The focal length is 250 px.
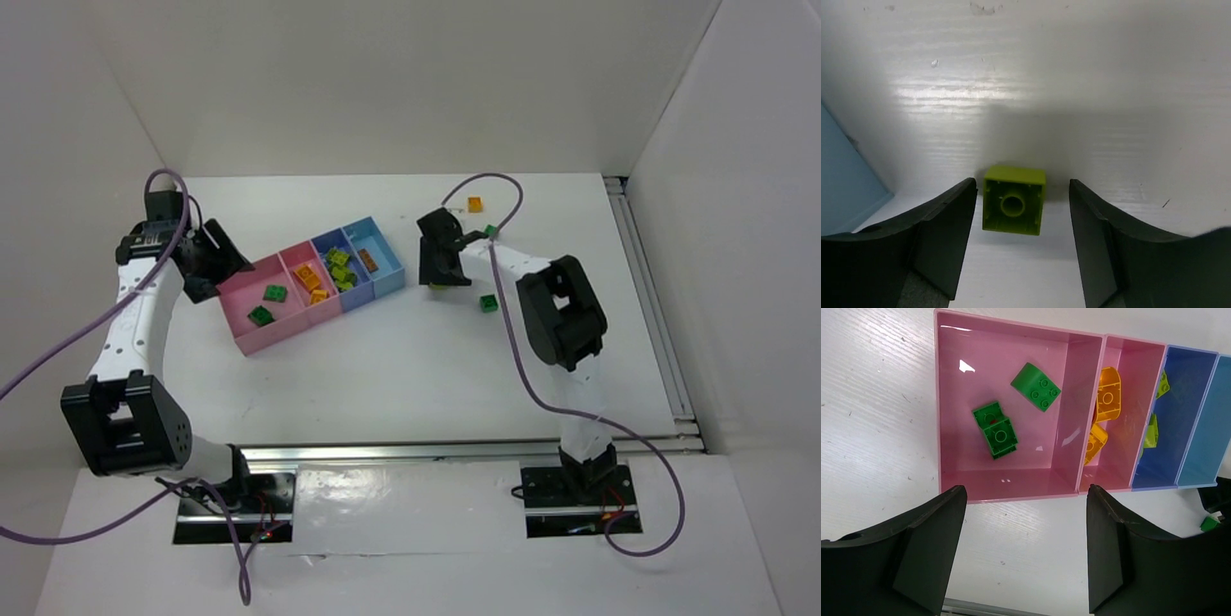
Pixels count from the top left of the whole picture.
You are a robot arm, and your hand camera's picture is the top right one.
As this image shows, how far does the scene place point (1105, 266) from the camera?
0.07 metres

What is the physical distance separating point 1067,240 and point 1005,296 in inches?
2.50

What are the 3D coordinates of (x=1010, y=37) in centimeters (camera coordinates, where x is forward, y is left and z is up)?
(12.9, 1.1, 5.9)

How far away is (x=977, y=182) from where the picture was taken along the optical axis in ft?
0.50

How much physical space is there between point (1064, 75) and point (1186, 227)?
12.0 centimetres

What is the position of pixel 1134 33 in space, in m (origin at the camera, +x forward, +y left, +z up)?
(0.126, -0.052, 0.060)

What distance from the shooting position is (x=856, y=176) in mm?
140

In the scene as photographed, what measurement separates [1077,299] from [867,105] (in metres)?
0.18

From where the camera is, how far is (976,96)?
0.14 metres

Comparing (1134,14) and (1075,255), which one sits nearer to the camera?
(1134,14)

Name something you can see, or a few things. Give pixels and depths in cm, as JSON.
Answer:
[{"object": "table", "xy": [1109, 64], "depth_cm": 13.1}]

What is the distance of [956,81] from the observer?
13.7cm

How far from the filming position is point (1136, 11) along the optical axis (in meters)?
0.12

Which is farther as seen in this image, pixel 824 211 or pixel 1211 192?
pixel 1211 192

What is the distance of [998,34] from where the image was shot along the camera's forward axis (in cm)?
12.9

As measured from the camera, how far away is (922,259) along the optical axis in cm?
7.6

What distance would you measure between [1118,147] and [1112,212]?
59mm

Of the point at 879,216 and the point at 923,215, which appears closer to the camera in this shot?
the point at 923,215
